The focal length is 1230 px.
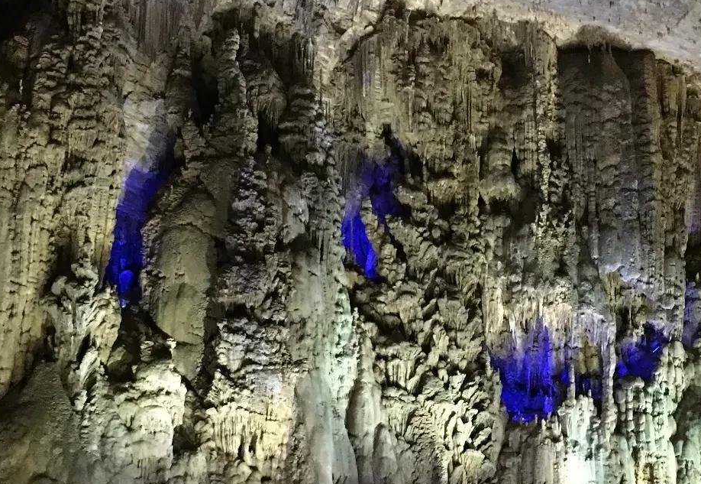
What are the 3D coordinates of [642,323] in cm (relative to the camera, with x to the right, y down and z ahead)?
(481, 133, 1998)

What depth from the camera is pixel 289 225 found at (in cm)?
1764

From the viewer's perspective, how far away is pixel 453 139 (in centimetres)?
2002

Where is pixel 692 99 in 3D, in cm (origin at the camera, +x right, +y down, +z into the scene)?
(610, -253, 2161)

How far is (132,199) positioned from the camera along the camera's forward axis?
18483 millimetres

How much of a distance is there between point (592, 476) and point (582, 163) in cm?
521

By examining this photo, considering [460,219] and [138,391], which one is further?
[460,219]

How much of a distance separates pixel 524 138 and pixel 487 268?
91.4 inches

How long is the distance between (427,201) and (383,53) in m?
2.47

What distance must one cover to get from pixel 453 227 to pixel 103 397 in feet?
22.0

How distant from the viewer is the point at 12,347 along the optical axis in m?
15.3

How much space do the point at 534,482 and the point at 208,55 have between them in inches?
322

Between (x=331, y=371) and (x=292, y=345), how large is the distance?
3.39 ft

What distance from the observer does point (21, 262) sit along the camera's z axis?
1558 cm

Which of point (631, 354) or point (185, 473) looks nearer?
point (185, 473)

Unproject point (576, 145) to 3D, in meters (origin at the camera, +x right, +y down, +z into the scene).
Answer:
(3.80, -1.62, 20.52)

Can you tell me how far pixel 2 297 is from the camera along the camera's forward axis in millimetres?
15337

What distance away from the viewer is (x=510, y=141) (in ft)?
66.0

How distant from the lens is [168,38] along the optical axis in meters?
18.0

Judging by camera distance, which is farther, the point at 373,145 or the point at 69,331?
the point at 373,145

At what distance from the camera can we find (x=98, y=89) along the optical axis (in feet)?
54.4
